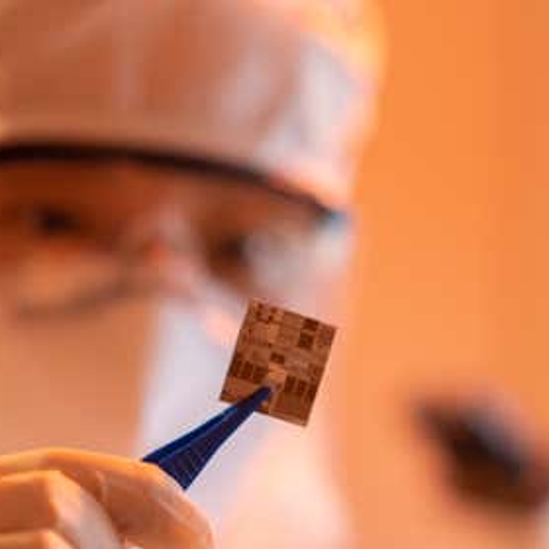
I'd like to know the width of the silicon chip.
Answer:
0.9 inches
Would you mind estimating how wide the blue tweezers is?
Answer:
0.3 inches
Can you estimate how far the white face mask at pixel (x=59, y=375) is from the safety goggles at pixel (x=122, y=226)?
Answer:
3.2 inches
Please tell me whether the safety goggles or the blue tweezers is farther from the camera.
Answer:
The safety goggles
